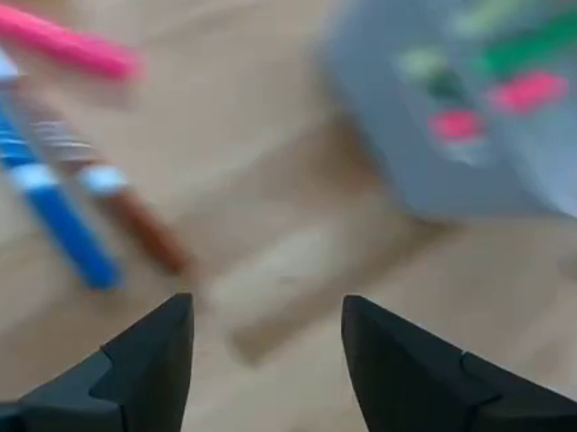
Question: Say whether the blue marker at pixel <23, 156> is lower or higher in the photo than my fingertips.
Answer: The blue marker at pixel <23, 156> is higher in the photo.

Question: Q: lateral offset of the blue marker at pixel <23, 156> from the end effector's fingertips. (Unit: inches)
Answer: For the blue marker at pixel <23, 156>: 3.7 in left.

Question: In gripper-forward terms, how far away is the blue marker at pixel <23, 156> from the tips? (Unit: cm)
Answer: It's 7.3 cm.

